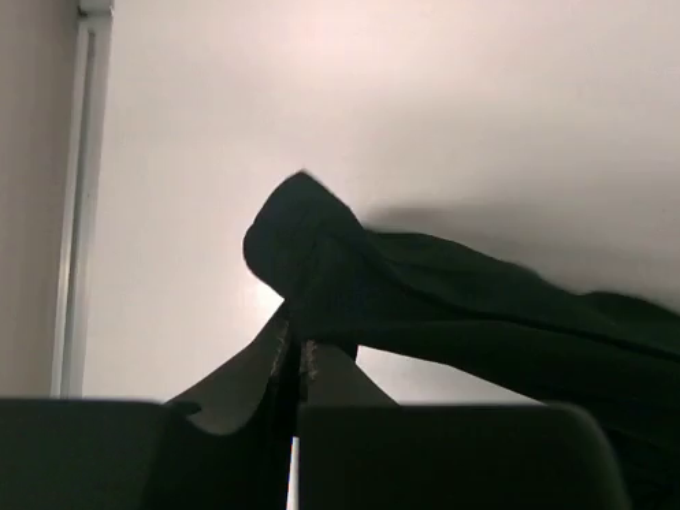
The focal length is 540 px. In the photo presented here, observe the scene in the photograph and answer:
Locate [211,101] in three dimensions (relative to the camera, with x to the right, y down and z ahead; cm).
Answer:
(-9.8, -11.6, 40.3)

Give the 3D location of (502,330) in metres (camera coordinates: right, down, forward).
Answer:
(0.094, 0.044, 0.316)

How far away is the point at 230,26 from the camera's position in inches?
15.80

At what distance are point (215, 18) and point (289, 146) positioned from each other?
121 mm

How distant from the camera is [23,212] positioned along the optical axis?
17.17 inches

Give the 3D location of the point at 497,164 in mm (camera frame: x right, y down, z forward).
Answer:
(101, -58, 349)

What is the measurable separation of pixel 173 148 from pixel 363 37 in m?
0.165

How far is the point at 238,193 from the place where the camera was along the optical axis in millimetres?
395

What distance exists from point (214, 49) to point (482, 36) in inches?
7.76

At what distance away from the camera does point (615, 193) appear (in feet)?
1.086

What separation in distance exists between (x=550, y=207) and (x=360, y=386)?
288 mm

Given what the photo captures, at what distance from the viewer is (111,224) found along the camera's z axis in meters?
0.422

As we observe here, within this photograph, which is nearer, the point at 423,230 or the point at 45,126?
the point at 423,230

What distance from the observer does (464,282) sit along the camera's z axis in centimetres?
33.3

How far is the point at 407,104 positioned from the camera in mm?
365

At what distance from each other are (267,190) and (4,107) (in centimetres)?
22.4

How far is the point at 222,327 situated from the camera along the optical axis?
395mm

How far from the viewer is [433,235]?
0.359 meters

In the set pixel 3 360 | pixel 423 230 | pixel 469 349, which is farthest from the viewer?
pixel 3 360

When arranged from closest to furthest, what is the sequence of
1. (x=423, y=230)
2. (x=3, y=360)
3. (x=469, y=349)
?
1. (x=469, y=349)
2. (x=423, y=230)
3. (x=3, y=360)

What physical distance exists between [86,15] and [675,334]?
50.3cm

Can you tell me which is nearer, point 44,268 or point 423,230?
point 423,230
